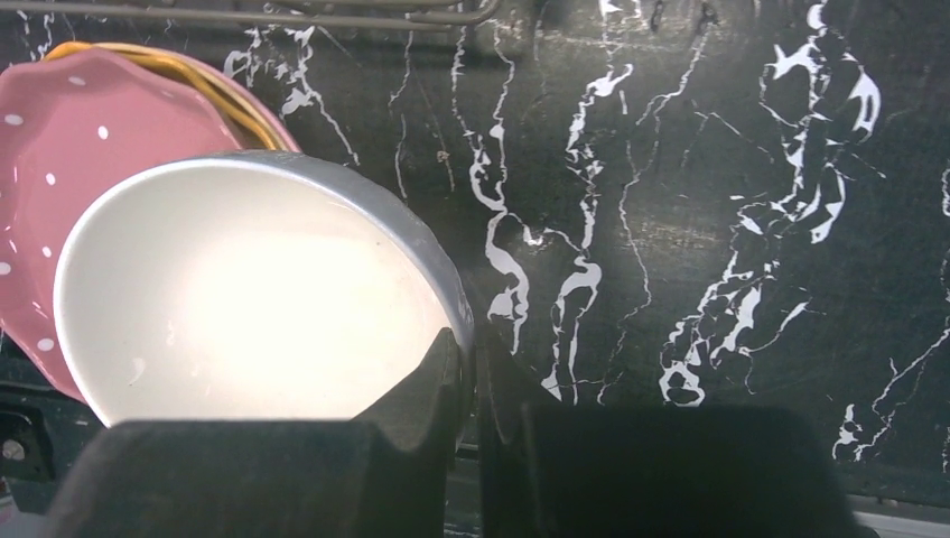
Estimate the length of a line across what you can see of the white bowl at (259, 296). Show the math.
Real size ~ 10.7 cm
Edge pixels: (54, 292), (457, 280)
Size in pixels = sqrt((457 - 54)**2 + (292 - 280)**2) = 403 px
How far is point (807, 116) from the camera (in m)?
0.224
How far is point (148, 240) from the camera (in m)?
0.136
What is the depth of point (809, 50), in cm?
21.6
